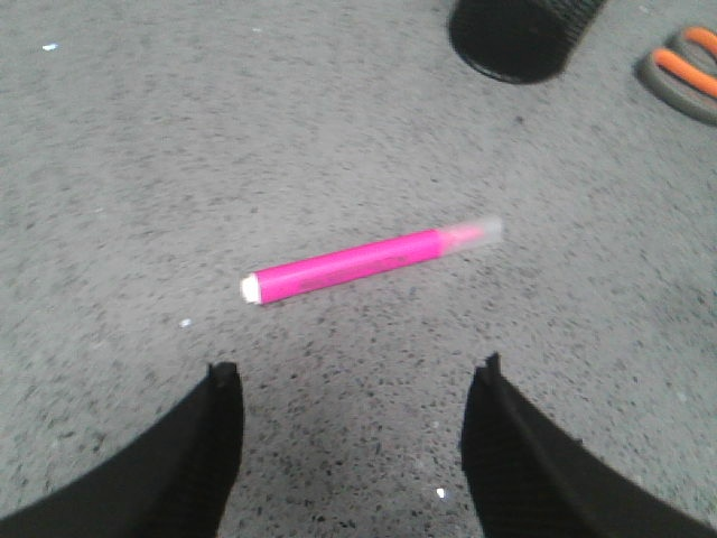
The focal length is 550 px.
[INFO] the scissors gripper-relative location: Right by 21.1 centimeters, then up by 4.9 centimeters, then forward by 27.5 centimeters
